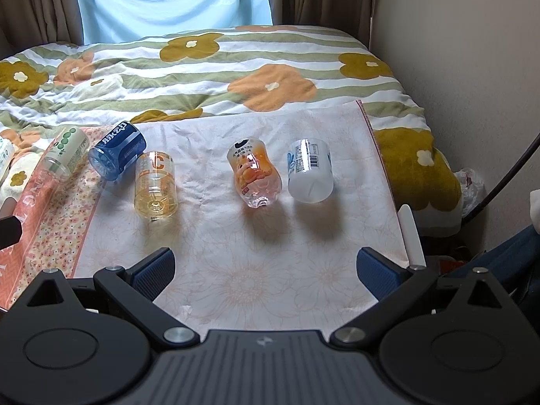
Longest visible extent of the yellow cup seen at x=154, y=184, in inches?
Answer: 3.8
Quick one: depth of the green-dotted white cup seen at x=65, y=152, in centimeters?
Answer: 41.2
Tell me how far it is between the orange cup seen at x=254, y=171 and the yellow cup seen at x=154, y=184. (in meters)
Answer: 0.131
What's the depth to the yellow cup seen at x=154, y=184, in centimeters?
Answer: 35.9
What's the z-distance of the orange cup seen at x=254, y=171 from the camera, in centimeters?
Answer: 36.3
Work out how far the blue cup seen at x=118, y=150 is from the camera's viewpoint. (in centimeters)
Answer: 41.0
